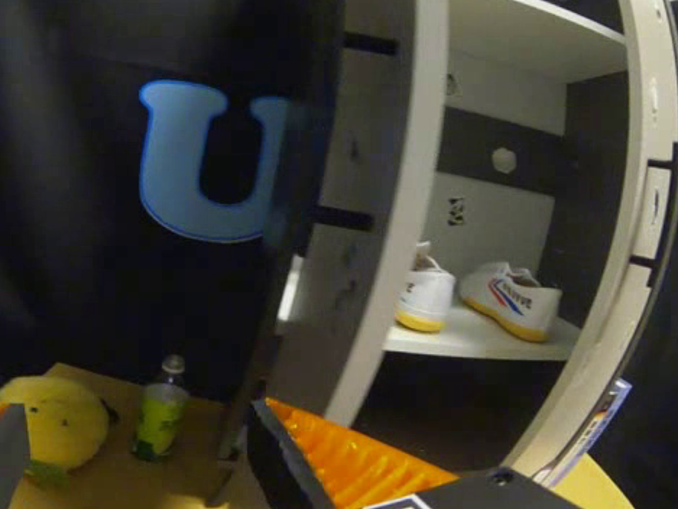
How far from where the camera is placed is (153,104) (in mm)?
689

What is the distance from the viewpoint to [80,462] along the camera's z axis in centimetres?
51.3

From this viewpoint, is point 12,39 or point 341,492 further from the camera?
point 12,39

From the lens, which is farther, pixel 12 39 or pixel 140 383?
pixel 140 383

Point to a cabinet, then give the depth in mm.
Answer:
(515, 101), 787 mm

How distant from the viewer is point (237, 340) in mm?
829

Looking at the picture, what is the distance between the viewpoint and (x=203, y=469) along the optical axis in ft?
2.024

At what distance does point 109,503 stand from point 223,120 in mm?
684

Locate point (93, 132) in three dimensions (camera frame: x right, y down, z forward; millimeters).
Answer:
(-415, -240, 684)

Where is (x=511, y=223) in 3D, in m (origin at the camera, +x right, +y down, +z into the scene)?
(0.331, -0.050, 0.827)

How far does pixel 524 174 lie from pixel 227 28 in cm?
61.4

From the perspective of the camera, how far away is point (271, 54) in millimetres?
705

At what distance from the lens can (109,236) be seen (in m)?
0.739

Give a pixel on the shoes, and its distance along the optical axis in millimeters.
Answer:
(486,300), 672 millimeters

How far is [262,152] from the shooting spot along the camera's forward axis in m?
0.740

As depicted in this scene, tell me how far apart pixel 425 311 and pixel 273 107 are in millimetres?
440

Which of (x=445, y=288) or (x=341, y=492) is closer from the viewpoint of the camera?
(x=341, y=492)

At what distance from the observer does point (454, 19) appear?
56.1 cm

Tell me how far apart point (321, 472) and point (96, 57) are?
2.658 feet
